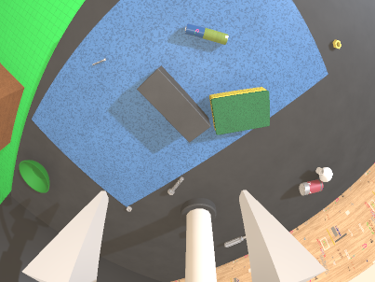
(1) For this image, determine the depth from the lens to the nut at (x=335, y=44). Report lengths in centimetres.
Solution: roughly 25.0 centimetres
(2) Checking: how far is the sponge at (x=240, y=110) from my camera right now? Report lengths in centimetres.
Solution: roughly 29.5 centimetres
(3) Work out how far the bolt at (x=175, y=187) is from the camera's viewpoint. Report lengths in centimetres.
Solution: roughly 40.2 centimetres
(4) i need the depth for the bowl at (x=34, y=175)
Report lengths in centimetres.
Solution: roughly 40.3 centimetres
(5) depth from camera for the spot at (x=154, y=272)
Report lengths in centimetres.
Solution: roughly 67.8 centimetres
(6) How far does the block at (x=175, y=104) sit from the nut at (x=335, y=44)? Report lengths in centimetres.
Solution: roughly 33.7 centimetres
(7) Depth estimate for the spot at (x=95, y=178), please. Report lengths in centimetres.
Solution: roughly 40.5 centimetres
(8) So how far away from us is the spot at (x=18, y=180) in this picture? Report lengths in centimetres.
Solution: roughly 42.4 centimetres
